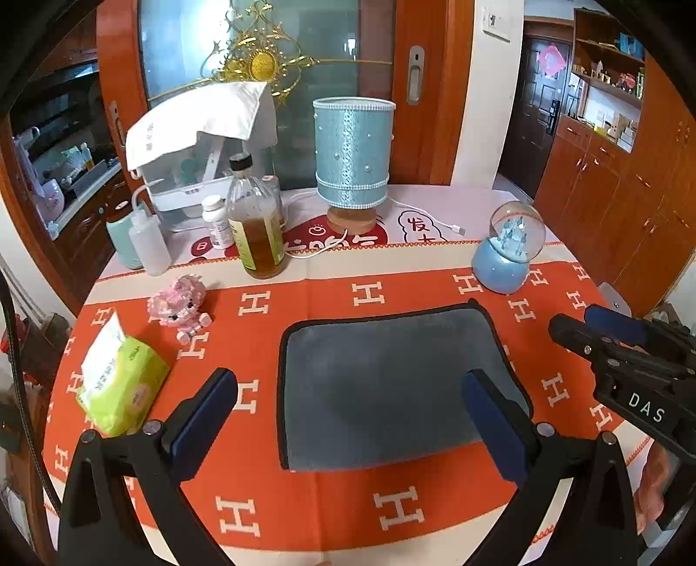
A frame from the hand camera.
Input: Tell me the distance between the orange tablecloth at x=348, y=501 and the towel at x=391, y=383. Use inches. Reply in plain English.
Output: Around 5.7 in, point to point.
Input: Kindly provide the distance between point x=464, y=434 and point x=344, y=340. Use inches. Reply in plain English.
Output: Just about 7.4 in.
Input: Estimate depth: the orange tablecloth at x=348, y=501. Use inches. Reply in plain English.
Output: Maybe 8.5 in.
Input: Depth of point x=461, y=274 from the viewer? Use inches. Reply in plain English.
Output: Somewhere near 17.0 in.
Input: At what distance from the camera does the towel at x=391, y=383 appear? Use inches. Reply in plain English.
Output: Around 11.6 in.
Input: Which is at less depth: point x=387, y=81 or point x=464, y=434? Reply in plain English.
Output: That's point x=464, y=434.
